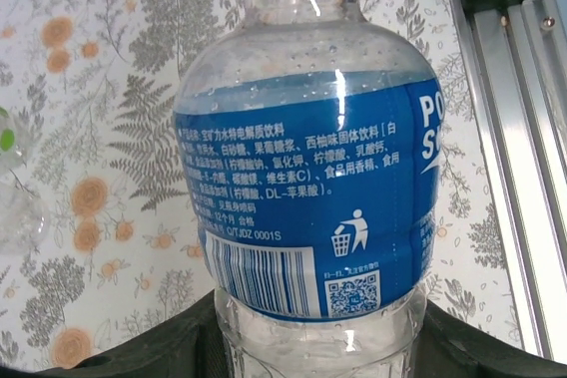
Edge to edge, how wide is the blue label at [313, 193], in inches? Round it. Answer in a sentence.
For the blue label at [313, 193], the width is 2 inches.
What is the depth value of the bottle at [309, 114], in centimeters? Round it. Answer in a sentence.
The bottle at [309, 114] lies at roughly 7 centimeters from the camera.
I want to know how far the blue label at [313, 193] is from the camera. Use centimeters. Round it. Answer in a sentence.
From the lens, the blue label at [313, 193] is about 7 centimeters away.
